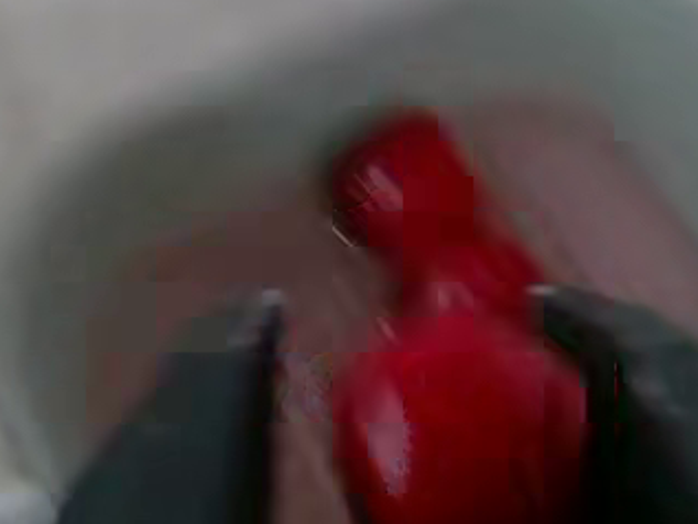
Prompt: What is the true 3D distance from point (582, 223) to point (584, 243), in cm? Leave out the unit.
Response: 0.5

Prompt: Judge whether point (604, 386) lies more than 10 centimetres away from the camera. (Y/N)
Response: N.

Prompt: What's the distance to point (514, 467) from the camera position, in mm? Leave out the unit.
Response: 74

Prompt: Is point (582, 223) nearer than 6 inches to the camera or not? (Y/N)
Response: N.

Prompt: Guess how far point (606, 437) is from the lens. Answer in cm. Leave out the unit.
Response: 7.6

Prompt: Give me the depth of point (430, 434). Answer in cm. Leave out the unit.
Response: 7.5

